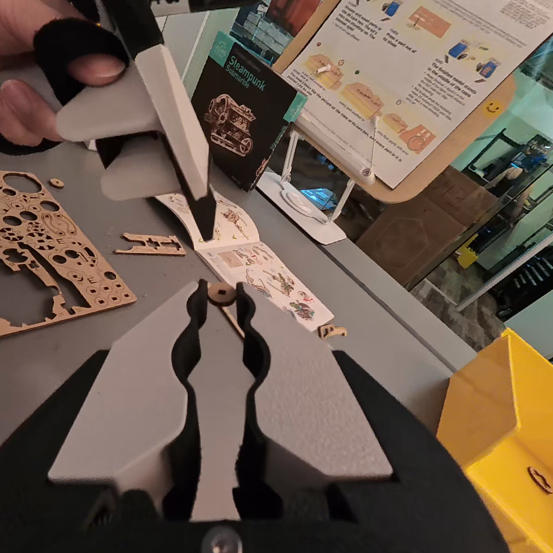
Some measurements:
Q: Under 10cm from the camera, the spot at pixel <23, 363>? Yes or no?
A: no
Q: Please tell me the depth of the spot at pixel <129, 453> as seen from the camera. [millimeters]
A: 60
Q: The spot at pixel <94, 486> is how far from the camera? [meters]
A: 0.054
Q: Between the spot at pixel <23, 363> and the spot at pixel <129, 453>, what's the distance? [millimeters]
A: 176
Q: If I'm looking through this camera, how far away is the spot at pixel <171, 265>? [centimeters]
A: 34.3
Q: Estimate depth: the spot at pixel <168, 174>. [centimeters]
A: 19.3
